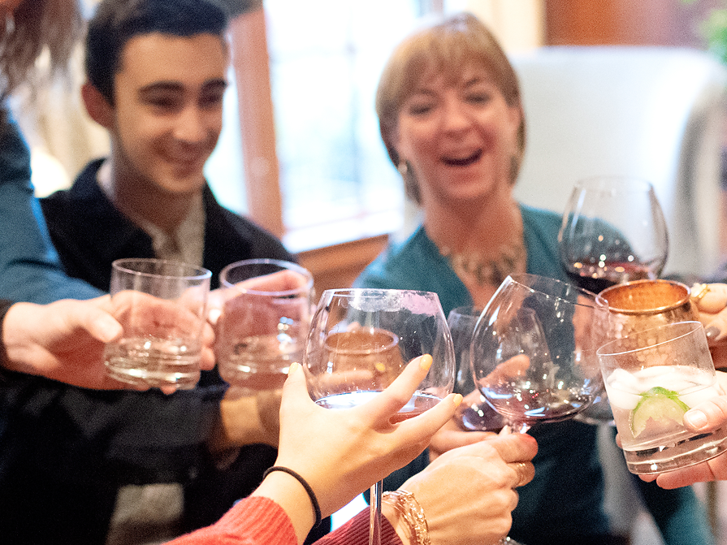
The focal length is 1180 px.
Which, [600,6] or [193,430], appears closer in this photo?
[193,430]

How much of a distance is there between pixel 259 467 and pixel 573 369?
31 cm

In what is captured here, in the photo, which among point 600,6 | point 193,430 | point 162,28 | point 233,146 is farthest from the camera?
point 600,6

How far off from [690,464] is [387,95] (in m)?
0.88

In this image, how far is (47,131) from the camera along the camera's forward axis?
5.64 feet

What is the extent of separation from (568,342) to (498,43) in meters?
0.71

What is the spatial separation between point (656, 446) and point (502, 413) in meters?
0.20

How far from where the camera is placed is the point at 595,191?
129 centimetres

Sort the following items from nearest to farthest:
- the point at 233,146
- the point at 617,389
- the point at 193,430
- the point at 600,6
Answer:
the point at 617,389 → the point at 193,430 → the point at 233,146 → the point at 600,6

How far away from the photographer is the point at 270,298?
1227mm

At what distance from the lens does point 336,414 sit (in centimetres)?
88

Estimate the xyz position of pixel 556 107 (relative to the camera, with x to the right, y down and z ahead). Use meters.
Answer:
(0.38, -0.32, 2.34)

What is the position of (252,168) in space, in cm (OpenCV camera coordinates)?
(-31, -29, 345)

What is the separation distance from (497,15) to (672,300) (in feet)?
10.4

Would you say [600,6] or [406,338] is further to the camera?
[600,6]

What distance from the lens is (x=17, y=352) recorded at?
1.27m

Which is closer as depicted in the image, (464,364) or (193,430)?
(464,364)

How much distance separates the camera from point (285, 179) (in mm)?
3708

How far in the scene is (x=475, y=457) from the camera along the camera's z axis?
1013 mm

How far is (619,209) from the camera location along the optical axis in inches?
50.7

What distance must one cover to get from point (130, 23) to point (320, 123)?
87.3 inches

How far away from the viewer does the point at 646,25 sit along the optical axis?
4361 millimetres

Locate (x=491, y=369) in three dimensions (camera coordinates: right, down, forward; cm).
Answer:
(12, 9, 106)
